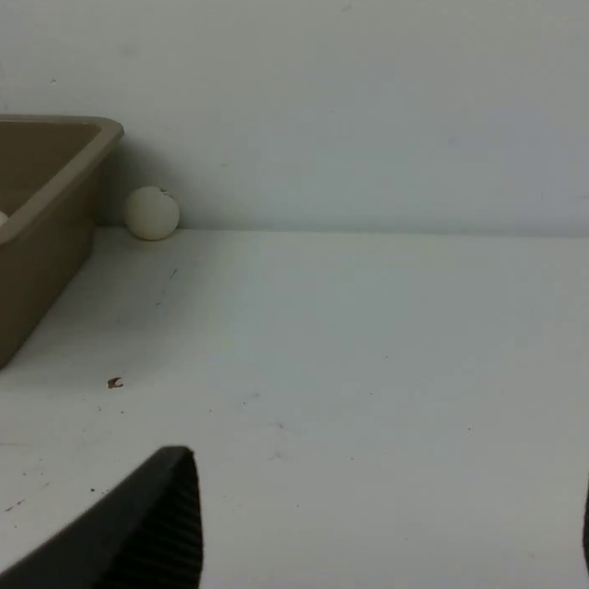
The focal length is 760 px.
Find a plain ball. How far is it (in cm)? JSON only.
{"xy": [152, 210], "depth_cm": 57.1}
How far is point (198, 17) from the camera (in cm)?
53.1
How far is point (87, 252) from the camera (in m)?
0.552
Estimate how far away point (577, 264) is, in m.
0.556
